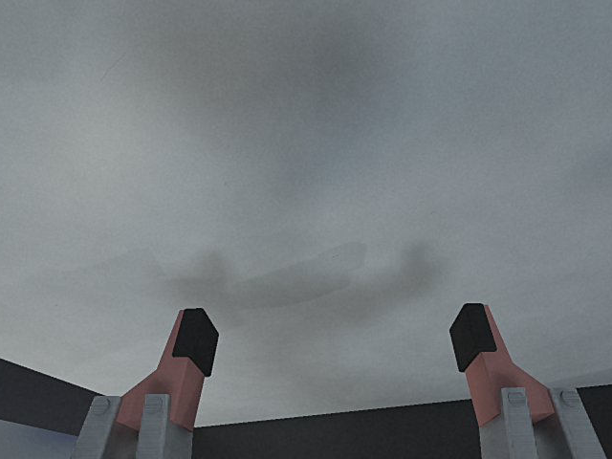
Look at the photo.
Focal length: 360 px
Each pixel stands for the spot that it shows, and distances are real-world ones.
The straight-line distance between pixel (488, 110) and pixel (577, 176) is 54 mm.
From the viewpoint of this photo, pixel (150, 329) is 236 mm away.
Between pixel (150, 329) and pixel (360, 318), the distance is 135 mm.
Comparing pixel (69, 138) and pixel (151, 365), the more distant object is pixel (151, 365).
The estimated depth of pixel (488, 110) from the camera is 110 mm.
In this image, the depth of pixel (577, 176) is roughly 131 mm.
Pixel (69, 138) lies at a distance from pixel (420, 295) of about 178 mm.
